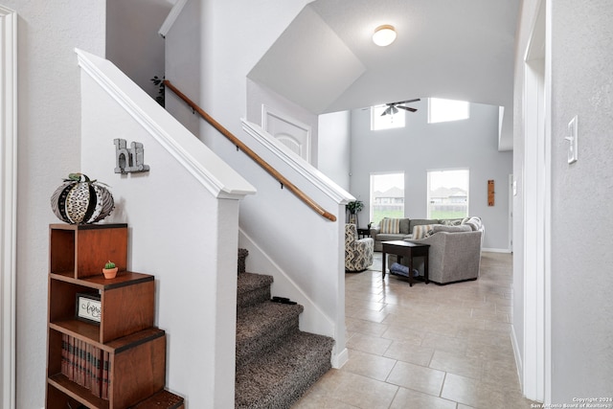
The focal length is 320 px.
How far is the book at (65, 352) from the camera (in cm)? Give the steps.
Opposite edges: (65, 334), (64, 375)
Real size ≈ 20.6 cm
Size in pixels = √((65 − 64)² + (375 − 334)²) = 41 px
Distance = focal length × real size ÷ size in pixels = 320 × 20.6 ÷ 41 = 160.8 cm
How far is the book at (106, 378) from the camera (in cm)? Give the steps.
Opposite edges: (106, 351), (104, 399)
Real size ≈ 21.2 cm
Size in pixels = √((106 − 104)² + (399 − 351)²) = 48 px
Distance = focal length × real size ÷ size in pixels = 320 × 21.2 ÷ 48 = 141.3 cm
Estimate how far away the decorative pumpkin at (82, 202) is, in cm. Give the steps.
Opposite edges: (50, 201), (114, 201)
Real size ≈ 29.5 cm
Size in pixels = 114 − 50 = 64 px
Distance = focal length × real size ÷ size in pixels = 320 × 29.5 ÷ 64 = 147.5 cm
